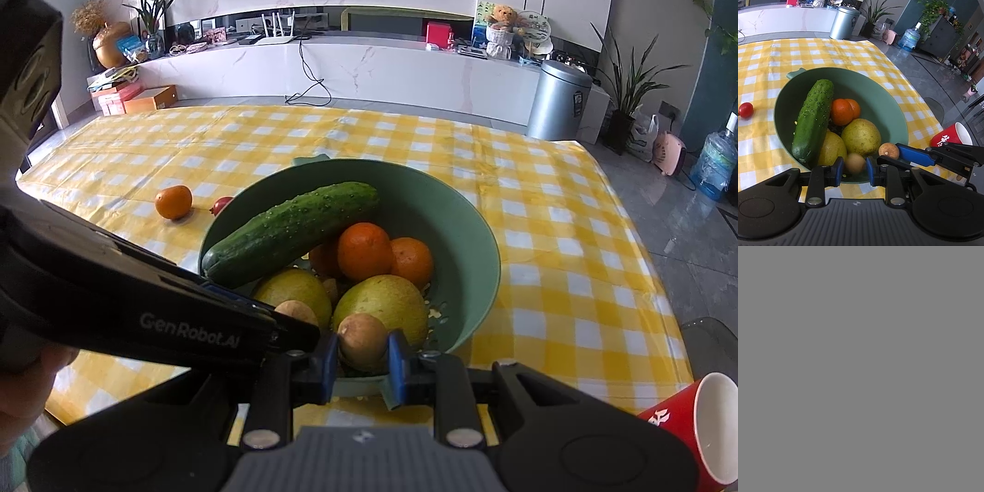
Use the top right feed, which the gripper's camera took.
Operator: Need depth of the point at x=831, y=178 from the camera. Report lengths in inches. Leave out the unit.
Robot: 3.8
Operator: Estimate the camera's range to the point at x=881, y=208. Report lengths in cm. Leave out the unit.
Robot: 5.5
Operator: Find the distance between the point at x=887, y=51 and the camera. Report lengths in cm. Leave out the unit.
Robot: 171.8
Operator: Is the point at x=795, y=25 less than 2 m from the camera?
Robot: yes
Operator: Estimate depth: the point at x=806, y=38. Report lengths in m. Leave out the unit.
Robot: 0.424
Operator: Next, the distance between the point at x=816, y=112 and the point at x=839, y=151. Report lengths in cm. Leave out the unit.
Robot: 5.6
